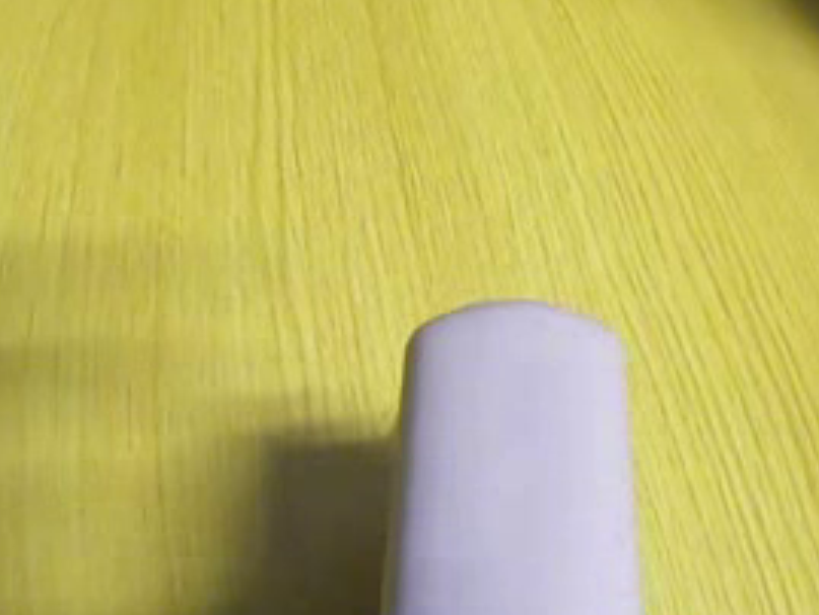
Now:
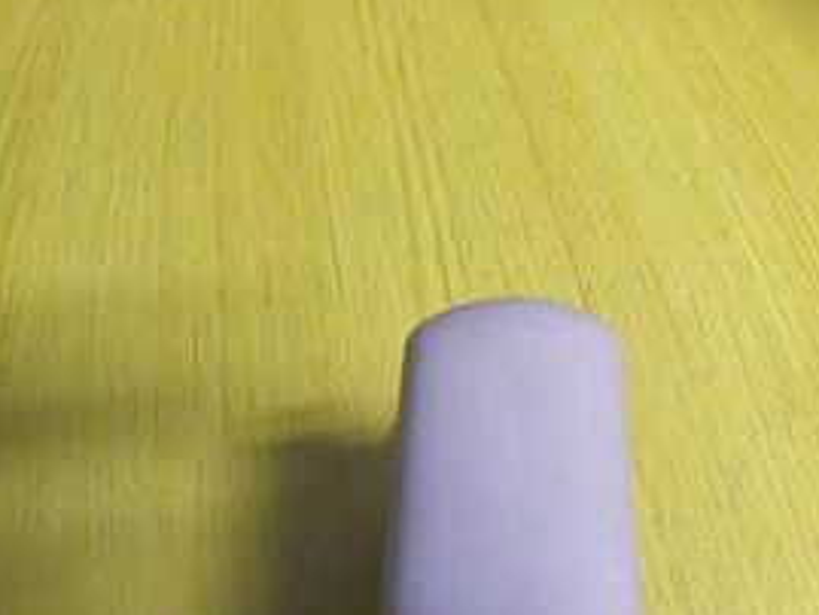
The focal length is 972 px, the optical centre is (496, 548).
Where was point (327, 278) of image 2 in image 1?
[193, 190]
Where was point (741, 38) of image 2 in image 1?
[609, 7]
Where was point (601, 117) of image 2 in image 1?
[464, 66]
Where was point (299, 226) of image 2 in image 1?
[174, 144]
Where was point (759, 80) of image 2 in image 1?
[620, 45]
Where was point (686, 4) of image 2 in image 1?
out of view
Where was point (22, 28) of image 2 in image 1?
out of view
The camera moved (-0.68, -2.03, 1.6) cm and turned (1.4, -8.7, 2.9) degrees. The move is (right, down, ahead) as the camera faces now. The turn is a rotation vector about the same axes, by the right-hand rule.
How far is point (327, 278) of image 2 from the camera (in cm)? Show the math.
Match in image 1: (193, 190)
Lens distortion: too large to triangulate
Depth by eye: about 19.7 cm
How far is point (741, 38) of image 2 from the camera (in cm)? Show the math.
Match in image 1: (609, 7)
Lens distortion: too large to triangulate
Depth by eye: about 25.4 cm
